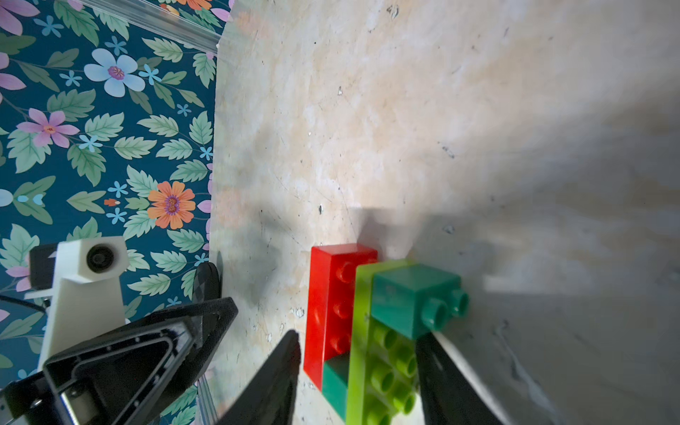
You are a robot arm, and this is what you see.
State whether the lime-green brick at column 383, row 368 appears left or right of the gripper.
right
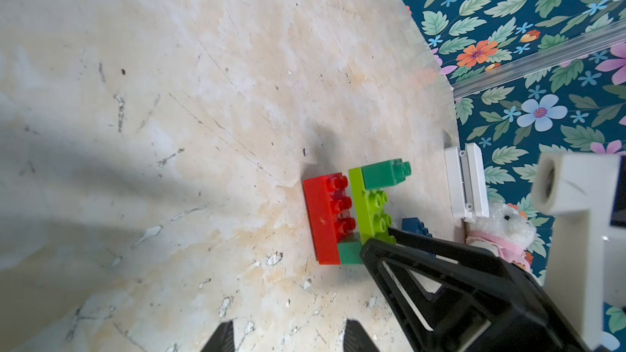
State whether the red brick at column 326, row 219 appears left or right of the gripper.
right
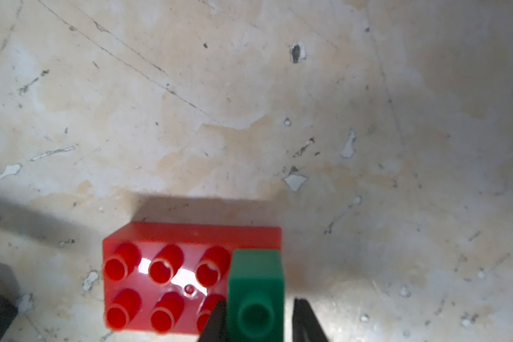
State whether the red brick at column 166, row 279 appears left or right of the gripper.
left
